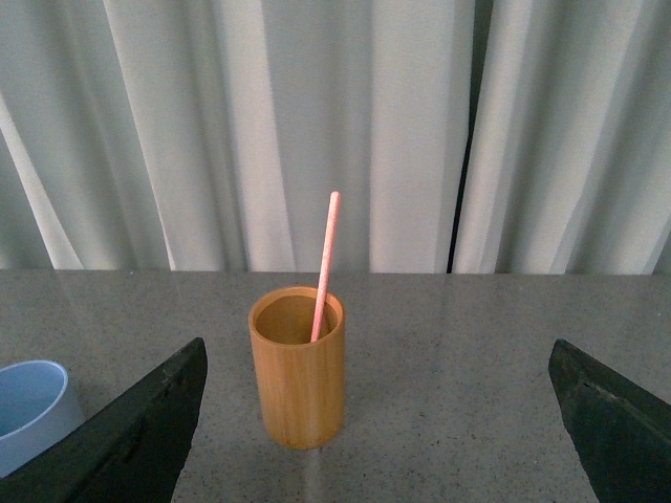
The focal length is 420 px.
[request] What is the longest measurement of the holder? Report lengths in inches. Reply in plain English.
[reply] The longest side of the holder is approximately 5.7 inches.
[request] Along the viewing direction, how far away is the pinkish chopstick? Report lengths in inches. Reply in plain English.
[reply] The camera sees the pinkish chopstick at a depth of 14.5 inches.
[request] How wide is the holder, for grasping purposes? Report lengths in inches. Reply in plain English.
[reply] The real-world width of the holder is close to 3.0 inches.
